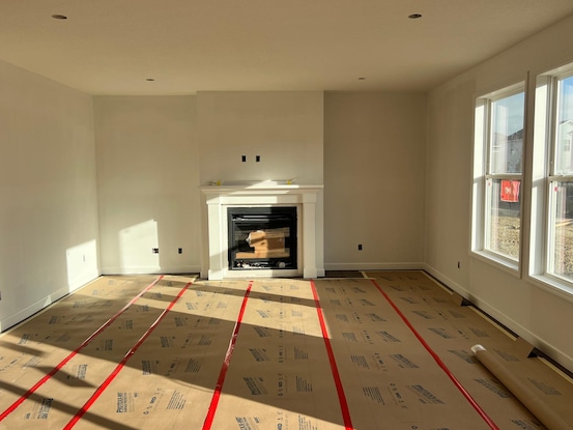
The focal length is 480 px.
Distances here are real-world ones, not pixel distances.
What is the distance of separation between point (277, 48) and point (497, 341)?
10.9ft

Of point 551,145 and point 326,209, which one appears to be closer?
point 551,145

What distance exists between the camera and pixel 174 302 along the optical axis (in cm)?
571

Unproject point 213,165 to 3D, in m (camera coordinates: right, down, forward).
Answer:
(-1.04, -0.71, 6.85)

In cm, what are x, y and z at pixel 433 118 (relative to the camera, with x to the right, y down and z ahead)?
(211, -138, 681)

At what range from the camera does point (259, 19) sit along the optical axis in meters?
3.53

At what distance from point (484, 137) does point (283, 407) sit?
3.75 meters

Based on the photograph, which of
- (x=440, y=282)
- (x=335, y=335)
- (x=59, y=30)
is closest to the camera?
(x=59, y=30)

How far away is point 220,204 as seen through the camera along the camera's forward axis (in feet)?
22.1

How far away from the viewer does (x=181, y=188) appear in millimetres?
7136

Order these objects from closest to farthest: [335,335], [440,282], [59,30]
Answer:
[59,30]
[335,335]
[440,282]

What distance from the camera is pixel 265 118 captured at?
681cm

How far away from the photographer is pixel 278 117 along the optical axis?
681 cm

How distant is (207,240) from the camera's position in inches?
270

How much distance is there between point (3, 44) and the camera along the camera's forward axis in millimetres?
4149

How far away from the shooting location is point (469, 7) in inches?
131

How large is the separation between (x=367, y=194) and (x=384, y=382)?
4051 millimetres

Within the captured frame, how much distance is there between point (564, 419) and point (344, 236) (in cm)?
450

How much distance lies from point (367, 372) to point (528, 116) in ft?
8.53

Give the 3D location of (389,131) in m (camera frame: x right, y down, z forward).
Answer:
(1.54, -1.26, 7.15)

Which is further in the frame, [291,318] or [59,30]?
[291,318]

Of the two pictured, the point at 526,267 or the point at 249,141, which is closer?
the point at 526,267

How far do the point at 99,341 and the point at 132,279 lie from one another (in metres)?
2.54
